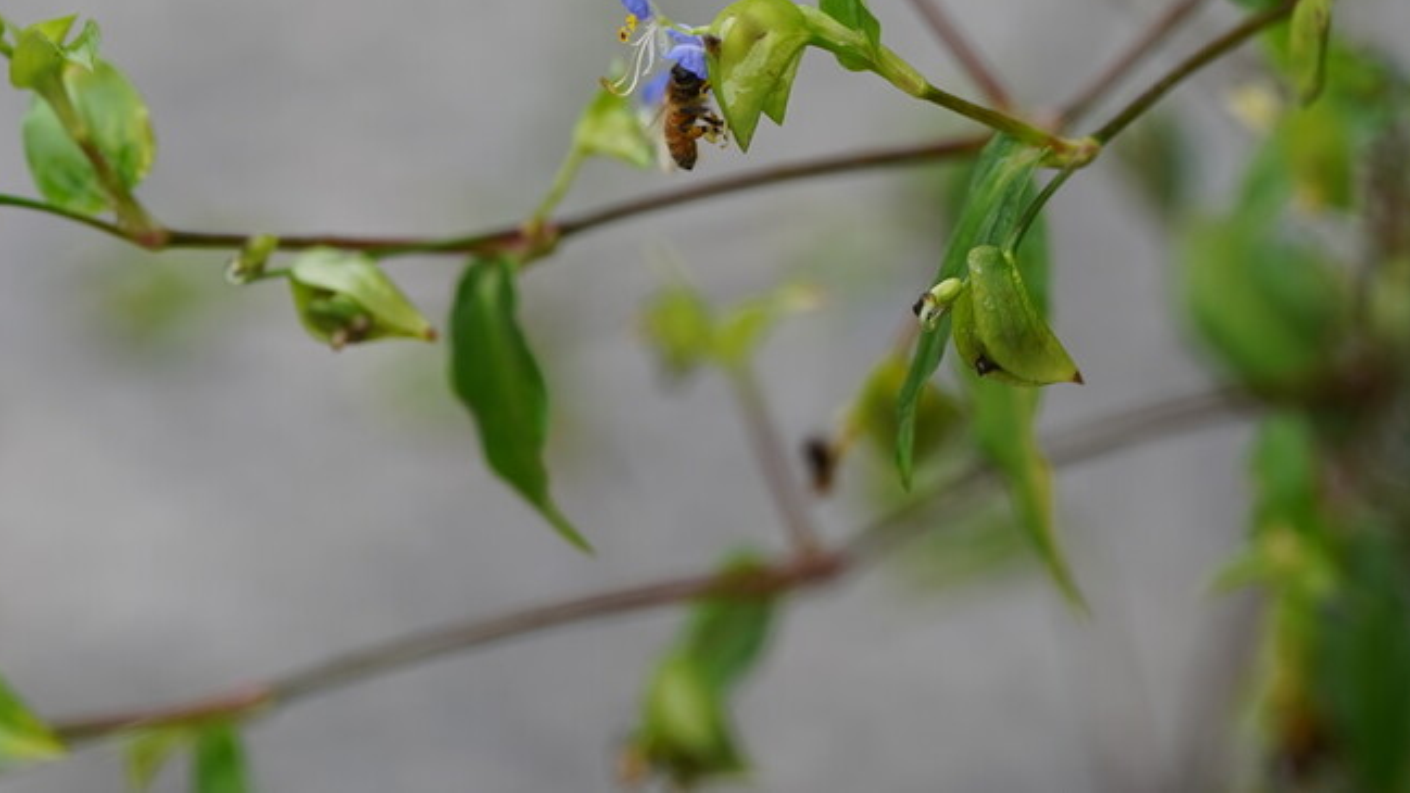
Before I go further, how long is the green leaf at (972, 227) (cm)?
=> approx. 3.7 centimetres
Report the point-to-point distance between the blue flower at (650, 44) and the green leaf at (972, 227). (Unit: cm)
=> approx. 5.0 centimetres
